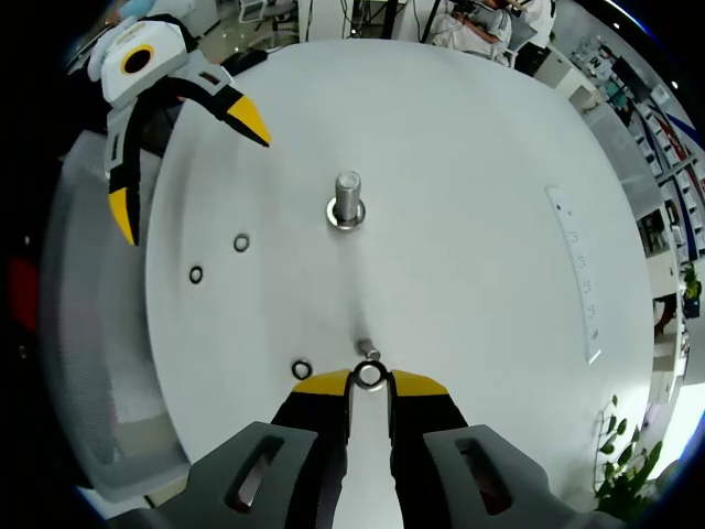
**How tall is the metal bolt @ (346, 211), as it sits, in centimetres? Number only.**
6.6

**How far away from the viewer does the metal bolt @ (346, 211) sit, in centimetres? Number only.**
18.9

